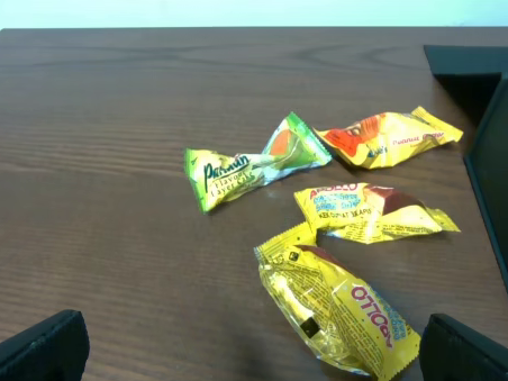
Prompt: Toward the green packet at (224, 175): must the Apollo packet at (364, 212) shift left or right in the frame?
Response: left

Prompt: To reach the green packet at (224, 175), which way would the yellow packet at (356, 333) need to slide across the image, right or left?
Response: left

Prompt: Is the yellow packet at (356, 333) too wide to grasp if the fingers open to 2.5 cm? Answer yes or no.
Response: Yes.

Prompt: Up or down in the image: which way must the yellow packet at (356, 333) move to reach the Apollo packet at (364, 212)?
Response: up

Prompt: The green packet at (224, 175) stays put; to reach it, must the yellow packet at (356, 333) move farther from the camera or closer to it?
Response: farther

Prompt: Judging by the image, which way, down or up, should the yellow packet at (356, 333) go to reach the green packet at (224, 175)?
Response: up

